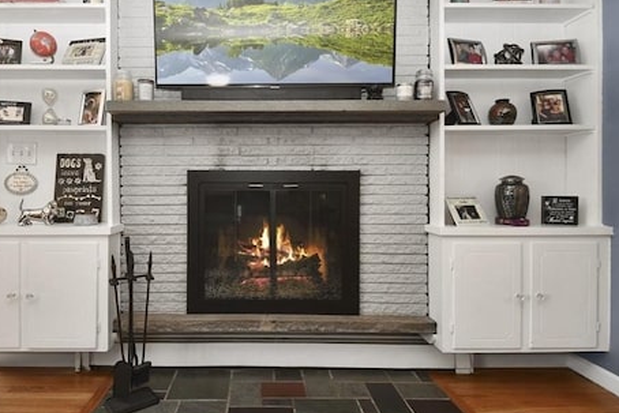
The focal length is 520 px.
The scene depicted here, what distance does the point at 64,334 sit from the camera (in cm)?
283

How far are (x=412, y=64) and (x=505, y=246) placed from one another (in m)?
1.19

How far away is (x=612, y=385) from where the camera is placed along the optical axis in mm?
2984

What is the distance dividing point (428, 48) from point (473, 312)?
1.57 metres

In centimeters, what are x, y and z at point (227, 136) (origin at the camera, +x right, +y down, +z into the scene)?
(-51, -43, 314)

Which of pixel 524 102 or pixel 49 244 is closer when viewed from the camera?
pixel 49 244

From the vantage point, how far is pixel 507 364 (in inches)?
130

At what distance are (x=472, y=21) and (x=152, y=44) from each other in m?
1.96

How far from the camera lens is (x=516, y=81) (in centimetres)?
328

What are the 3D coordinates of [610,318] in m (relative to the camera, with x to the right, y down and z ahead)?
(1.65, 0.61, 3.05)

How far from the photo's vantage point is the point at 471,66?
117 inches

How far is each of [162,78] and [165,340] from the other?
1.54 metres

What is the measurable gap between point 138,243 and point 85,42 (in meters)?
1.26

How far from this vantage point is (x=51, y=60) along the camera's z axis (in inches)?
117

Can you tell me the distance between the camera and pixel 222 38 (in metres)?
2.87

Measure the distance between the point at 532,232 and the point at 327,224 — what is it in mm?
1139

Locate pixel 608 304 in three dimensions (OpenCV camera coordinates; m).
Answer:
(1.65, 0.54, 3.05)

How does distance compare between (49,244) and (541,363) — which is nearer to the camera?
(49,244)

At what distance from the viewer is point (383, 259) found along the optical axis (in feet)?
10.6

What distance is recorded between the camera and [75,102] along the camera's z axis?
3.10 m
